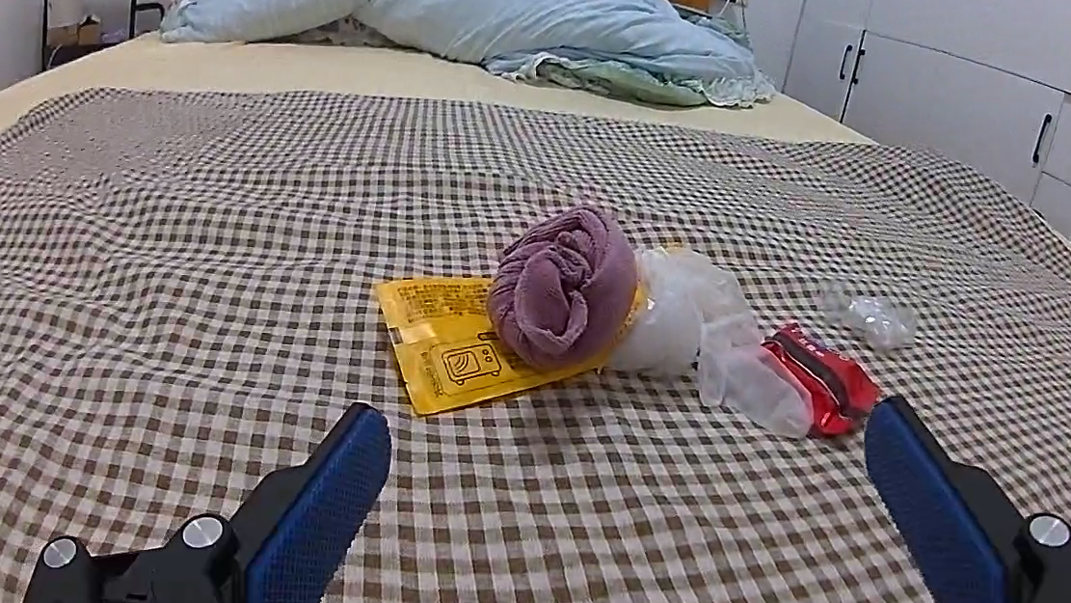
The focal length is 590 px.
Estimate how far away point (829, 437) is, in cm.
29.3
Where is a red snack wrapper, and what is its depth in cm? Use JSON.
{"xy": [825, 380], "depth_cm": 30.8}
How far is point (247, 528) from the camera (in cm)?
6.8
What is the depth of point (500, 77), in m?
1.083
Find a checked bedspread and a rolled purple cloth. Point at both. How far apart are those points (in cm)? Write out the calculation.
Checked bedspread: at (149, 288), depth ≈ 26.6 cm
Rolled purple cloth: at (559, 288), depth ≈ 25.7 cm
Difference in the image plane ≈ 25.1 cm
Depth difference = 26.6 - 25.7 = 0.9 cm
Total distance = √(difference in the image plane² + depth difference²) = √(25.1² + 0.9²) = 25.1 cm
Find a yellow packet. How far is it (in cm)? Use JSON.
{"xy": [449, 354], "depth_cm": 27.3}
